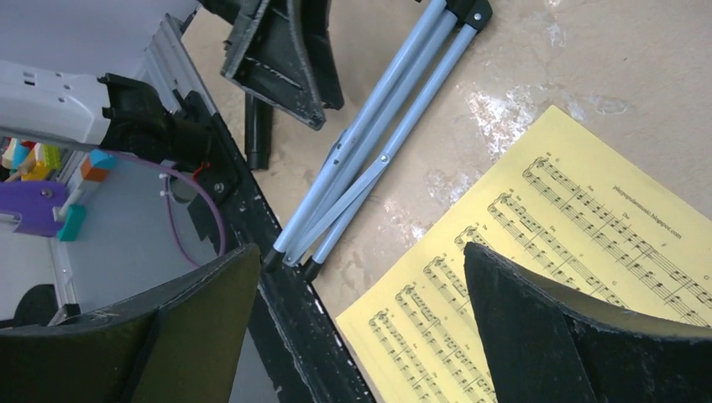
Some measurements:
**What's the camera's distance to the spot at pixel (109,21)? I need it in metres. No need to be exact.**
0.61 meters

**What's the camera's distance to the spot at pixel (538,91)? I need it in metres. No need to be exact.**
0.31 meters

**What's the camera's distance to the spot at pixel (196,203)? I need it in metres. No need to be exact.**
0.54 meters

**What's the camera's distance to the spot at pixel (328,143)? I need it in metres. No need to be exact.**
0.43 meters

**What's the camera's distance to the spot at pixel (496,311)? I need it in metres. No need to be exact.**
0.11 meters

